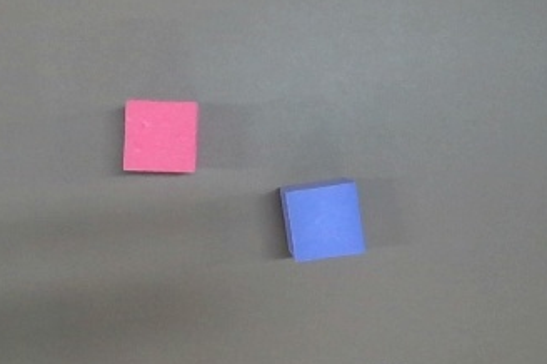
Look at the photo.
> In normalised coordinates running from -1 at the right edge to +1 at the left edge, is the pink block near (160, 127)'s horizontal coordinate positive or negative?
positive
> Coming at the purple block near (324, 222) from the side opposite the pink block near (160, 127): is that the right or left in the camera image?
right
